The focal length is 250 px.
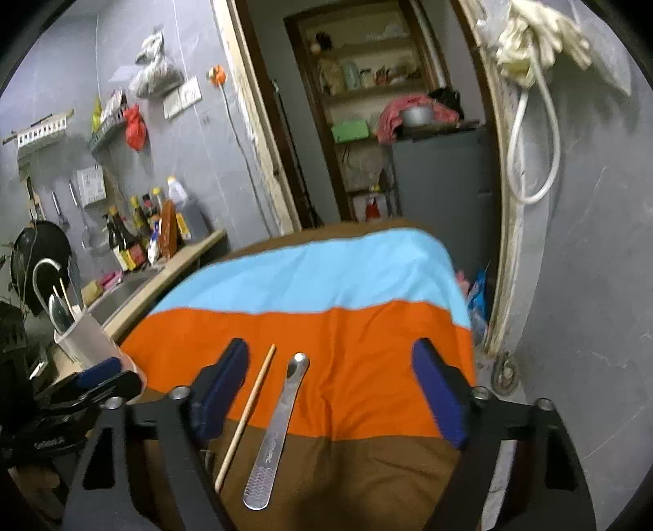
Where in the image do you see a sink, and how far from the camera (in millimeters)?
(123,286), 705 millimeters

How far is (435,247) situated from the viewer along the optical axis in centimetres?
35.1

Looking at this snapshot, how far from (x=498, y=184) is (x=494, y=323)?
0.544 m

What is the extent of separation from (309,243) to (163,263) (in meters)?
0.573

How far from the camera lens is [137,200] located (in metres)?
0.781

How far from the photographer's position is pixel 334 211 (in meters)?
2.002

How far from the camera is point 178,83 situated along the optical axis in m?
0.530

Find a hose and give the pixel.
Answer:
(555, 139)

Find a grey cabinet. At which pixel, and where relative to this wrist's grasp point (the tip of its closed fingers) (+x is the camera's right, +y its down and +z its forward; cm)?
(441, 172), offset (46.0, -45.6, 75.9)

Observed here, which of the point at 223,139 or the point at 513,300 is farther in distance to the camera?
the point at 513,300

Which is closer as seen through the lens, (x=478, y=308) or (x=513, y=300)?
(x=513, y=300)

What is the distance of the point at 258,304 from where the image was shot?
0.342m

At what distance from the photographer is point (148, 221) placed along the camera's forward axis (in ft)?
2.596

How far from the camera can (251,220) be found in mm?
783

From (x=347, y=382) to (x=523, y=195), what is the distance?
0.702 metres

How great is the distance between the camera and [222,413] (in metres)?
0.072

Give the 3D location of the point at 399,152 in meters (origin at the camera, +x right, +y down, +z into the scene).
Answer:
(0.282, -0.485, 0.877)

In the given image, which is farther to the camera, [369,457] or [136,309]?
[136,309]

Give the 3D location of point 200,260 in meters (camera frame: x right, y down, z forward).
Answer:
(-0.451, -0.051, 0.803)

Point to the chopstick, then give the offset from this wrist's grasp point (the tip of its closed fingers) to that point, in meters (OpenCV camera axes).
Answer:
(247, 413), offset (-0.074, 0.088, 0.065)

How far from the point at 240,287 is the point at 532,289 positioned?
900 mm
